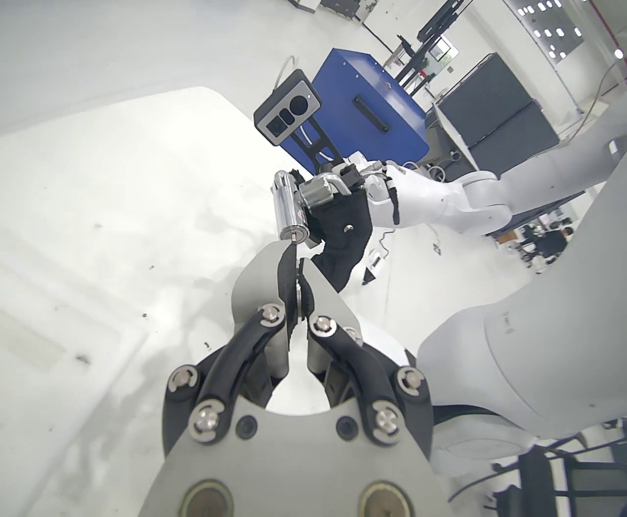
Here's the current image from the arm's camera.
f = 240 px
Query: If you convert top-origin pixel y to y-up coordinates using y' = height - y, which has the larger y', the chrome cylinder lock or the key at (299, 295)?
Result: the chrome cylinder lock
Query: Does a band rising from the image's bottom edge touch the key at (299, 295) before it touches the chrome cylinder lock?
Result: yes
